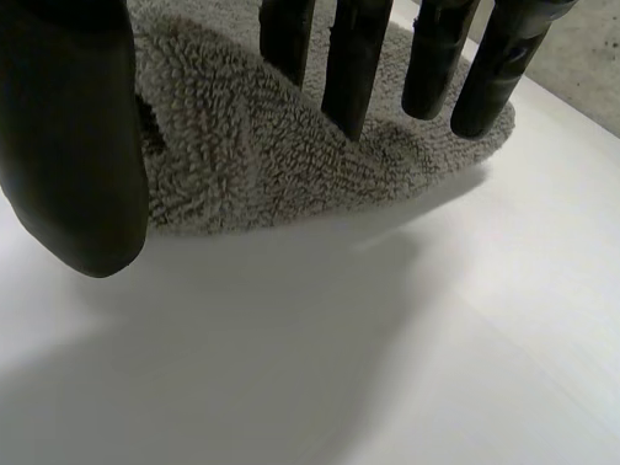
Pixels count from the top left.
Q: Distance, the spot at <602, 17> to the spot at <596, 129>?
[a] 27.3 cm
[b] 115.0 cm
[c] 13.3 cm
[d] 56.0 cm
A: [c]
Q: I'm trying to figure out if the spot at <614, 172> or the spot at <599, 55> is closer to the camera. Which?
[a] the spot at <614, 172>
[b] the spot at <599, 55>
A: [a]
Q: Estimate the real-world distance between the spot at <614, 172> and the spot at <555, 52>.
[a] 21.2 cm
[b] 45.4 cm
A: [a]
Q: Tell me the distance between the camera and the spot at <554, 134>.
[a] 50.1 cm
[b] 96.0 cm
A: [a]
Q: Work out how far the spot at <602, 17> is from the camera's viewpoint.
[a] 114.5 cm
[b] 29.9 cm
[c] 15.3 cm
[d] 58.5 cm
A: [d]
Q: Range to the spot at <596, 129>?
[a] 35.6 cm
[b] 21.9 cm
[c] 57.6 cm
[d] 93.4 cm
A: [c]
Q: the depth at the spot at <555, 52>?
[a] 23.1 cm
[b] 14.1 cm
[c] 62.2 cm
[d] 37.9 cm
A: [c]
Q: Estimate the distance that separates the spot at <554, 134> and the spot at <600, 62>.
[a] 17.5 cm
[b] 12.0 cm
A: [a]
